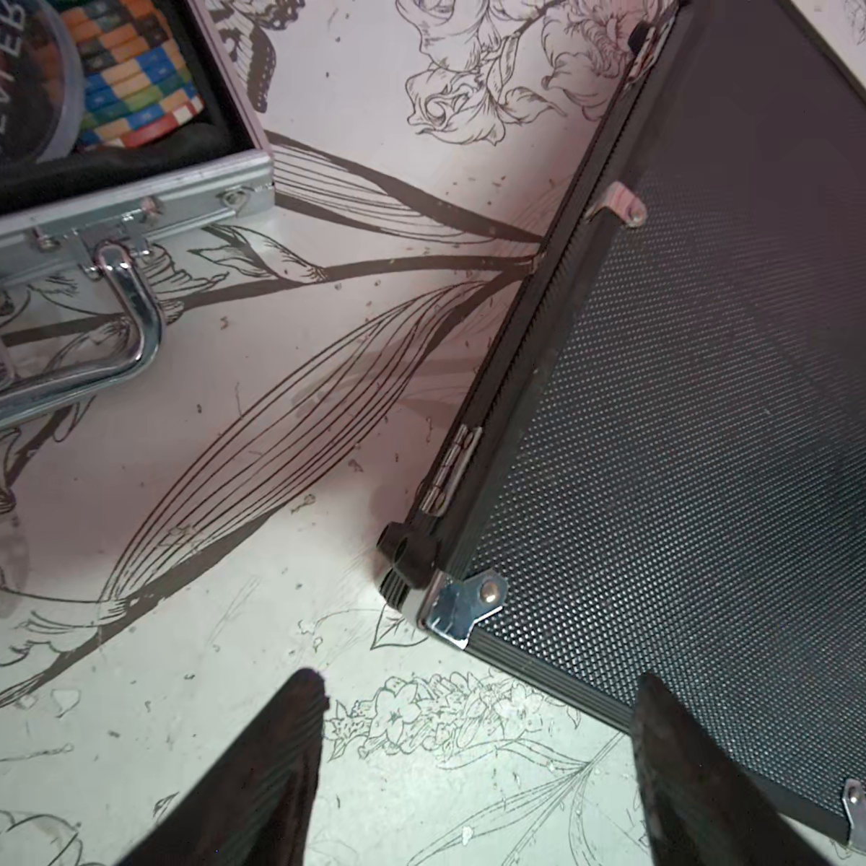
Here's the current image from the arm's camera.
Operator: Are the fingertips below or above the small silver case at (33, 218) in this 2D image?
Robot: below
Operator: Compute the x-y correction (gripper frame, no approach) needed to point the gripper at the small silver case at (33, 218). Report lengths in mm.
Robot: 120 to the left and 75 up
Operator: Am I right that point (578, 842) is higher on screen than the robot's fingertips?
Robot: no
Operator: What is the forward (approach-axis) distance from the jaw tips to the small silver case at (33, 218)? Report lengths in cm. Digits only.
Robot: 7.8
